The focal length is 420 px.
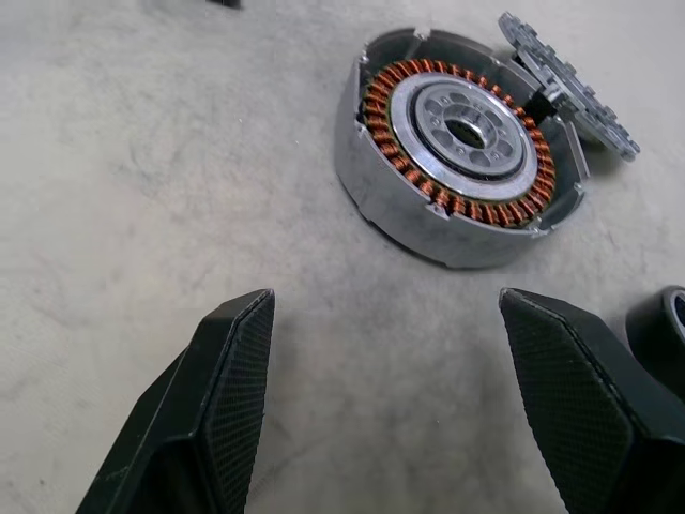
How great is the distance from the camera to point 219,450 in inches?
2.48

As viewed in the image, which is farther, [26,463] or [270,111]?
[270,111]

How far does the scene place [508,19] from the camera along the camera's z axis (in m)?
0.193

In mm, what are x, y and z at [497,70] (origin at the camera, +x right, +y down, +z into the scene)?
(67, -79, 177)

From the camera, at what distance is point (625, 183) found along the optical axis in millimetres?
213

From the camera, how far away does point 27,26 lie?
14.3 cm

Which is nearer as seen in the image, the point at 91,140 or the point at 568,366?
the point at 568,366

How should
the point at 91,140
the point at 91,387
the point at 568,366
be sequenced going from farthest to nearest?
the point at 91,140 → the point at 91,387 → the point at 568,366

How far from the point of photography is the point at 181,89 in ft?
0.493

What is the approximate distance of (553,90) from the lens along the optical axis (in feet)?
0.556

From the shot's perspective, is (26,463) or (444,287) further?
(444,287)

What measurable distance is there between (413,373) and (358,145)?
0.234 feet

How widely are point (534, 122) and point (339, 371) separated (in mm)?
133

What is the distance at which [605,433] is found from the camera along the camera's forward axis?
6.2 cm

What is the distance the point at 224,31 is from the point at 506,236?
137 mm

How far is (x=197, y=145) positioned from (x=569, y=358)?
0.124 m

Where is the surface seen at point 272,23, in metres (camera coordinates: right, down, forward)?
(-0.029, -0.103, 0.184)

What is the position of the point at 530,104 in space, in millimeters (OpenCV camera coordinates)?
(80, -64, 175)

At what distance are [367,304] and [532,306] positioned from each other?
0.175 ft

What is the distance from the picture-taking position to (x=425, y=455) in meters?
0.115

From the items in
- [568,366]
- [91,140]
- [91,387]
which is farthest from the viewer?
[91,140]

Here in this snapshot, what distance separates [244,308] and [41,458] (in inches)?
2.15

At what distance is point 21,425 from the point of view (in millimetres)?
91
